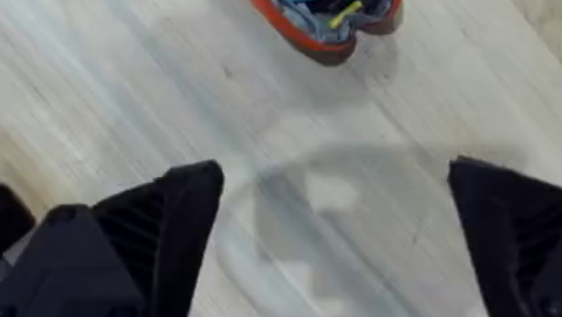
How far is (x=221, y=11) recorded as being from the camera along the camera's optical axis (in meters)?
0.403

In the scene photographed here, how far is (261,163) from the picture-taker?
0.410 metres

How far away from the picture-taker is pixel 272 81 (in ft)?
1.324

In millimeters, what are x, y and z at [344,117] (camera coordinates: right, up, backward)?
(51, 33, -400)

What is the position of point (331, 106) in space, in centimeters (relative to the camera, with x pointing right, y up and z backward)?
(4.0, 4.2, -40.0)

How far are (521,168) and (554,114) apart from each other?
0.050 m

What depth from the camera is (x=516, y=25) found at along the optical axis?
37.9 centimetres

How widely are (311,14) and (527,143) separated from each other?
0.200m

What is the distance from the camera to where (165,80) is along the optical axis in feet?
1.353

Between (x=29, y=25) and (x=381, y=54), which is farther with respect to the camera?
(x=29, y=25)

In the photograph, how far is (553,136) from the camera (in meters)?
0.383

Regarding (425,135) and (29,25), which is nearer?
(425,135)

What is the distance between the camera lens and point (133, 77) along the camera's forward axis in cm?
41.5

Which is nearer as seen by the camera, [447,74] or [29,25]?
[447,74]

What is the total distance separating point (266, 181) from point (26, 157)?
19.5 centimetres

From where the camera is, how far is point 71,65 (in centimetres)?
41.9

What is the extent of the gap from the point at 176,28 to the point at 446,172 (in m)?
0.246

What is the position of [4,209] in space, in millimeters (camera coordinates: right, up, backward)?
(-216, -39, -420)

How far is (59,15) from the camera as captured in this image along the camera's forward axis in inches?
16.40

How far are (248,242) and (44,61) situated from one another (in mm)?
219

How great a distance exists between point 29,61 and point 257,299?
26.6cm
